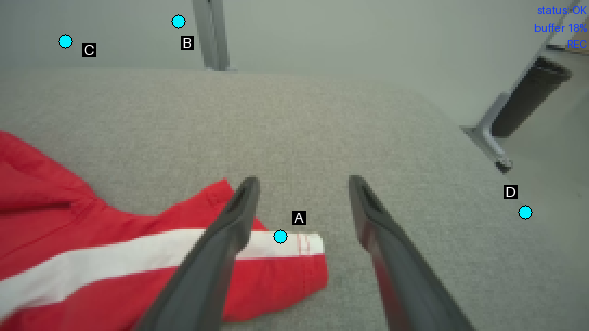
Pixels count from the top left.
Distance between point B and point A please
Somewhere around 65.1 cm.
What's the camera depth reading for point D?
Approximately 21.8 cm.
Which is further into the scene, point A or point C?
Farther: point C
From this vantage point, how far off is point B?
It's about 56.4 cm away.
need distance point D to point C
approx 98.7 cm
